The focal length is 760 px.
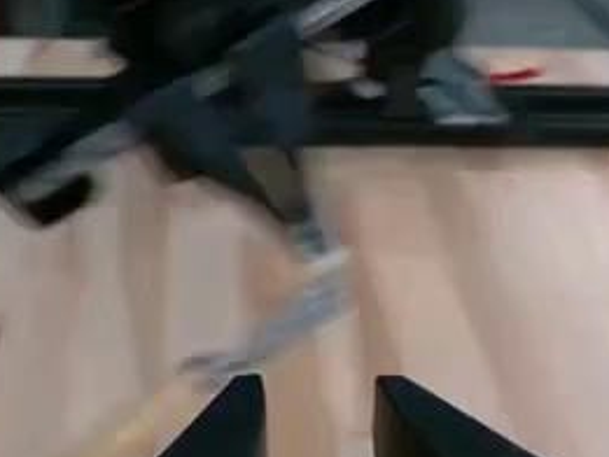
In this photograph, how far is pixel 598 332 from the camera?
45.5cm

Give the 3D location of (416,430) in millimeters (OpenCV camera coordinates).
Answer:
(13, 23, 85)

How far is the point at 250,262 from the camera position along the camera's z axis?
479mm

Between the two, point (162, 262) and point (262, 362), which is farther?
point (162, 262)

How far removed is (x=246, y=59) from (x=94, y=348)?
0.209 meters

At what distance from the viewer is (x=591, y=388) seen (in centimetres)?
42.0

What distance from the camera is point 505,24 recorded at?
3031mm

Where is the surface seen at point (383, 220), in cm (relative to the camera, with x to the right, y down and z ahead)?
(5.3, -0.5, 52.8)

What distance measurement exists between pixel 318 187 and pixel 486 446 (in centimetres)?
47.4

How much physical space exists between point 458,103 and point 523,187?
89mm

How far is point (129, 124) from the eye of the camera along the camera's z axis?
28.8 cm

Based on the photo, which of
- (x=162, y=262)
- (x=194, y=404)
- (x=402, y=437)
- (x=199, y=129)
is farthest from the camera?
(x=162, y=262)

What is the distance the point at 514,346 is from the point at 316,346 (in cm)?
11.5

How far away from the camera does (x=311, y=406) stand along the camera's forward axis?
0.391 meters

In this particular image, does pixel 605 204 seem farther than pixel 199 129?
Yes

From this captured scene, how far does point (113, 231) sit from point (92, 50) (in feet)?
0.873

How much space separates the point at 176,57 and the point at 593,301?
32.4cm

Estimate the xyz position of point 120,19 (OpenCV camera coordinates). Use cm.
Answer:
(-6.5, -7.3, 27.1)

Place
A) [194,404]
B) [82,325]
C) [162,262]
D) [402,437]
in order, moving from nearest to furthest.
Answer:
[402,437], [194,404], [82,325], [162,262]

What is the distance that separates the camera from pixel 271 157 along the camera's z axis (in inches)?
10.83

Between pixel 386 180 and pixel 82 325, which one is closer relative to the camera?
pixel 82 325

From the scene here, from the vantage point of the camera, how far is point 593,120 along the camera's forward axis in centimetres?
63.2

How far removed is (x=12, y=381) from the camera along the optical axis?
0.384m
